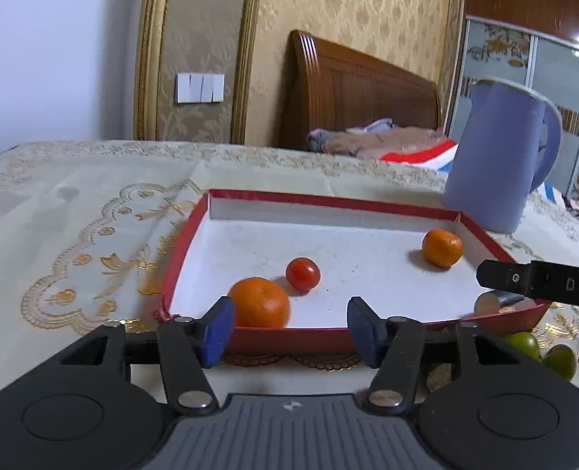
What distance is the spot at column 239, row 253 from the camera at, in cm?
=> 29.9 centimetres
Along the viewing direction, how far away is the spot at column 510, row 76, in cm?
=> 259.3 centimetres
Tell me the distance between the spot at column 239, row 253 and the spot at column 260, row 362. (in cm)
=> 12.5 centimetres
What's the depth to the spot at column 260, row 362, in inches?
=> 7.6 inches
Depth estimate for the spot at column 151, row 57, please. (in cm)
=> 73.0 centimetres
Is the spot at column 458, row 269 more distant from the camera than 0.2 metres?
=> yes
